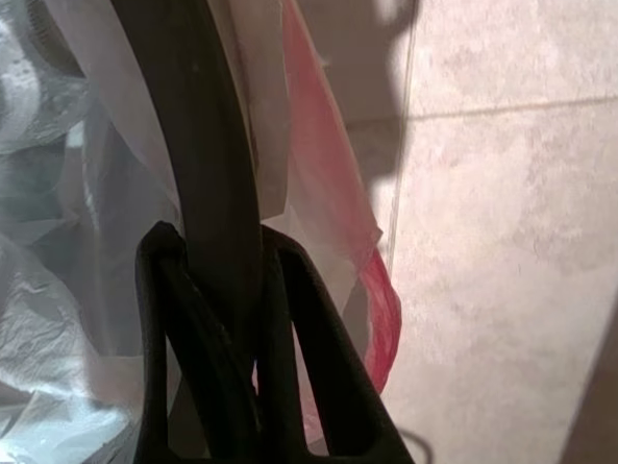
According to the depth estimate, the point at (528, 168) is 47.3cm from the camera.
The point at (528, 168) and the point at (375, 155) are 10.3cm apart.
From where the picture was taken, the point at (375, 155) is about 44.7cm away.
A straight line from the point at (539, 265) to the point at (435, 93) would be 16.8cm long.
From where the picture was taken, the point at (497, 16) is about 41.0cm away.
